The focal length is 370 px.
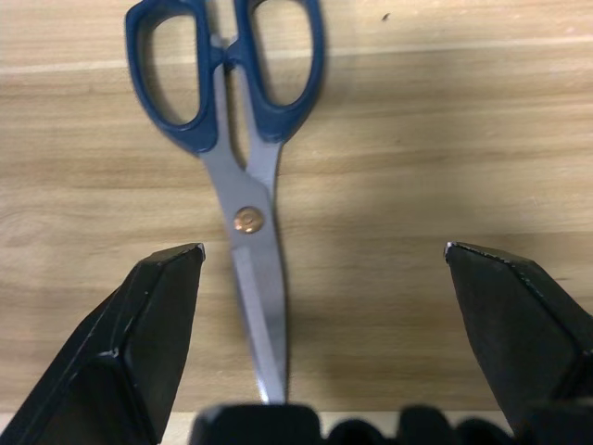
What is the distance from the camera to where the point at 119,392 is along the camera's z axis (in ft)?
0.205

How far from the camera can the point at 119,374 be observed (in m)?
0.061

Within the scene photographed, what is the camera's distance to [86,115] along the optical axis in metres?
0.149

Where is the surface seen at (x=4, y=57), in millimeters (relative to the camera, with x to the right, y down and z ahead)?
(-127, -74, 157)

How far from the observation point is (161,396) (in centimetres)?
7.3

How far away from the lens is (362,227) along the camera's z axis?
0.132 metres

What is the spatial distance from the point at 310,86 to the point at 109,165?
85 mm

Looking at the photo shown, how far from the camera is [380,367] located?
0.393ft

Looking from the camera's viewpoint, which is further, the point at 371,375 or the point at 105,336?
the point at 371,375

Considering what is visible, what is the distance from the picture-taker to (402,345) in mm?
121

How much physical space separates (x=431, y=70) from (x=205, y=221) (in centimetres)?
10.7

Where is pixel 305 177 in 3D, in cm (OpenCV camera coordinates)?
(0.3, -1.8, 13.8)

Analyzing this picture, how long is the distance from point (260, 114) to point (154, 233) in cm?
6.0

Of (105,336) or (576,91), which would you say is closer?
(105,336)

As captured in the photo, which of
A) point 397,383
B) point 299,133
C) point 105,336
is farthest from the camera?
point 299,133

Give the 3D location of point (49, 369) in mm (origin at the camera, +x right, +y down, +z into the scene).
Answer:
(-41, 24, 60)

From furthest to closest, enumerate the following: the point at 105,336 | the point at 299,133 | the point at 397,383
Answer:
the point at 299,133, the point at 397,383, the point at 105,336

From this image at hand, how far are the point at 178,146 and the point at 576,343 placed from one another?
13.3cm

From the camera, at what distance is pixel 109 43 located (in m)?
0.156

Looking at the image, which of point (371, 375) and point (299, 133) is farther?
point (299, 133)

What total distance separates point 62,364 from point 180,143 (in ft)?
0.310

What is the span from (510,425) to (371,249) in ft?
0.217

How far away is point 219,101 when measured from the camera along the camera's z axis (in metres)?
0.138
